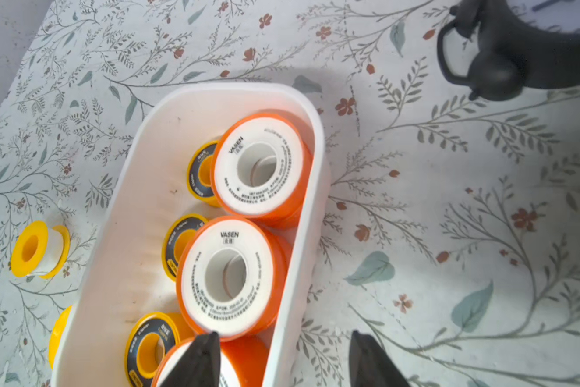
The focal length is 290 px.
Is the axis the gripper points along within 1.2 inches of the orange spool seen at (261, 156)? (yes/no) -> Yes
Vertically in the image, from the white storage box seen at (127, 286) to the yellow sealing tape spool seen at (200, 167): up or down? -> Up
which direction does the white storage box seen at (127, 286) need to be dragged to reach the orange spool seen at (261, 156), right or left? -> Right
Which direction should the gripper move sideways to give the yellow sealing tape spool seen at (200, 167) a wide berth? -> Right
